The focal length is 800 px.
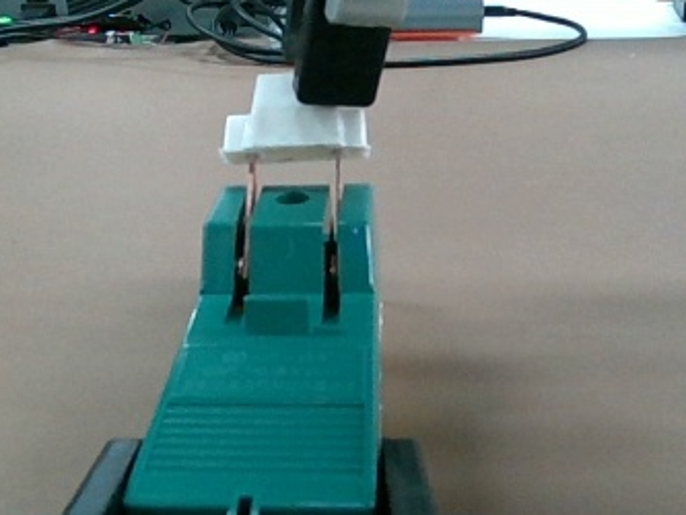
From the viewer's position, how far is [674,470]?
17.9cm

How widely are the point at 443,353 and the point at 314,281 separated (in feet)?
0.183

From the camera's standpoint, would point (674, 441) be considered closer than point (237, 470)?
No

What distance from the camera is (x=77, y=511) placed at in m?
0.131

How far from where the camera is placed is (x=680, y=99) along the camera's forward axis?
17.42 inches

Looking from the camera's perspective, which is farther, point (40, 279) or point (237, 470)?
point (40, 279)

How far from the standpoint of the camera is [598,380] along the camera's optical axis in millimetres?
210

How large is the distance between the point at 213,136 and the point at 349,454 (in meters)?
0.293

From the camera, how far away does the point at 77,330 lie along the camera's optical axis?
0.241 m

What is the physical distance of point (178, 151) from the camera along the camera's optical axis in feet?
1.282

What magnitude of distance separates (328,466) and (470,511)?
4.6cm

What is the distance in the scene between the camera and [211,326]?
178mm

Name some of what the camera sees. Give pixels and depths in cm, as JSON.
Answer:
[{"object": "white handle", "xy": [301, 136], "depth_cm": 20.7}]

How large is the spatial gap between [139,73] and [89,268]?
0.305 metres

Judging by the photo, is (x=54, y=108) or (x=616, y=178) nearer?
(x=616, y=178)

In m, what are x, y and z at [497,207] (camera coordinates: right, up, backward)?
(0.061, 0.020, -0.316)

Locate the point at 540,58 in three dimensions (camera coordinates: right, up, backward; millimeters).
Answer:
(135, 137, -544)

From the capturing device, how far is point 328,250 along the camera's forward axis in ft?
0.640
